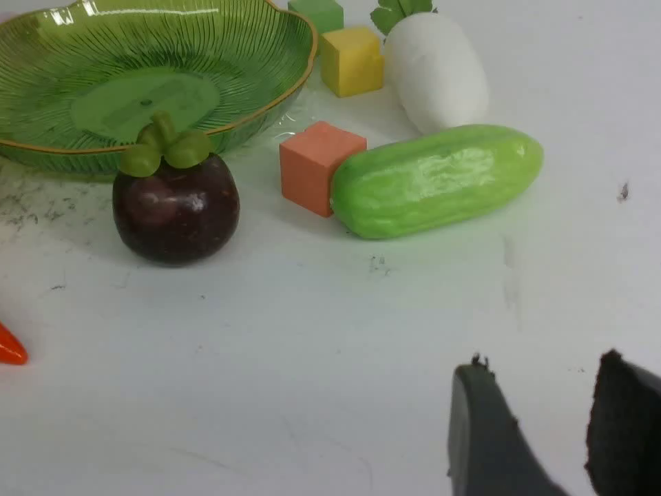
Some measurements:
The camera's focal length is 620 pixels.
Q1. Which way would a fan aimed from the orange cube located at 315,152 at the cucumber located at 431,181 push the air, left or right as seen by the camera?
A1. Right

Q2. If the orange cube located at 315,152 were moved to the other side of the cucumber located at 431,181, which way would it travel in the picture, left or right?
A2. Right

